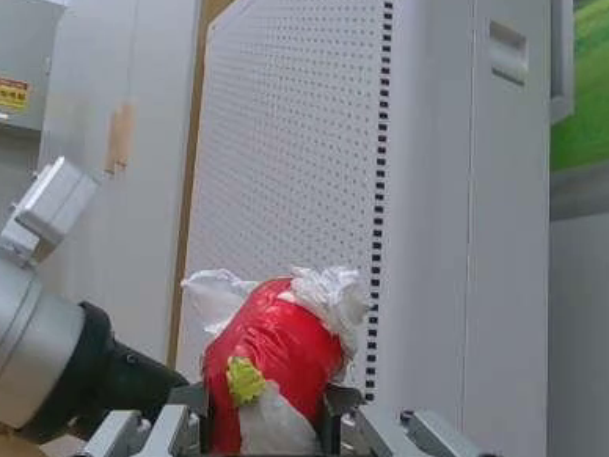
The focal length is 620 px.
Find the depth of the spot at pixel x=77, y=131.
That's 1.967 m.
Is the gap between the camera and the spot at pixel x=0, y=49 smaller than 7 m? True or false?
true
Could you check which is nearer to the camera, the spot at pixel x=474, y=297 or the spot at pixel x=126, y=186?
The spot at pixel x=474, y=297 sits closer.
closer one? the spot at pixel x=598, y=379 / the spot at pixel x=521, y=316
The spot at pixel x=521, y=316.
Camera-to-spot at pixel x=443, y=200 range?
Somewhere near 0.744 m.
